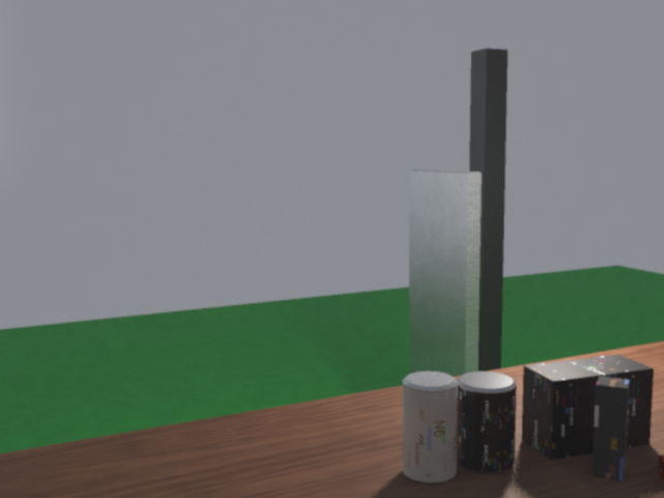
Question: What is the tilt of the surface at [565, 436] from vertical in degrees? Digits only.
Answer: 0

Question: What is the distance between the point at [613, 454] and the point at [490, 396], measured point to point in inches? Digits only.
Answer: 6

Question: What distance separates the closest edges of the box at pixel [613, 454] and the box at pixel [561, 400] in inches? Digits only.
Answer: 1

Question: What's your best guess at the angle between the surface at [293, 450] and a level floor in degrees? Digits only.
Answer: 0

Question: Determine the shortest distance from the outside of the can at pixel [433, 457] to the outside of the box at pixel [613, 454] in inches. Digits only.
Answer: 6

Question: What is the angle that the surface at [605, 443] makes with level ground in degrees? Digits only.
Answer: 90

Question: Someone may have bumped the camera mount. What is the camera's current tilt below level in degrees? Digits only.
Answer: 8

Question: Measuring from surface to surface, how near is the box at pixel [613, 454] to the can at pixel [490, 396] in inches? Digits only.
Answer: 4

